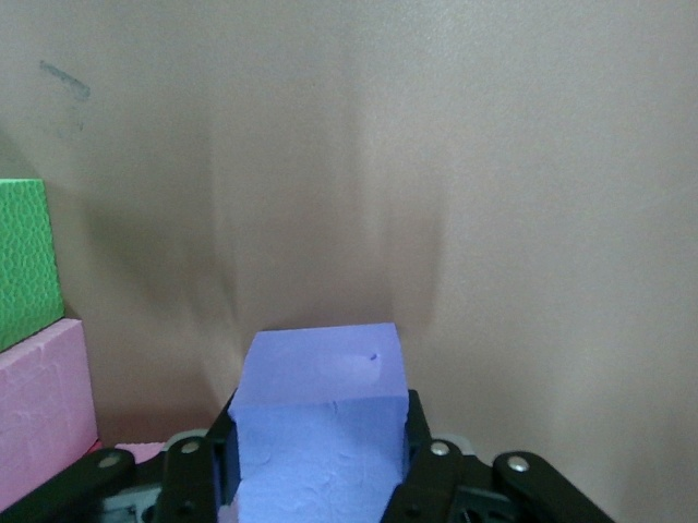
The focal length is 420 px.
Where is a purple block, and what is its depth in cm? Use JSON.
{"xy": [319, 408], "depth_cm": 12.6}
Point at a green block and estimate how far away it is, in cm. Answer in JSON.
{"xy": [29, 296], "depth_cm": 16.3}
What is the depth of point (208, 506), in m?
0.085
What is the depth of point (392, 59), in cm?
15.4
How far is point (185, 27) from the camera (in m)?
0.153
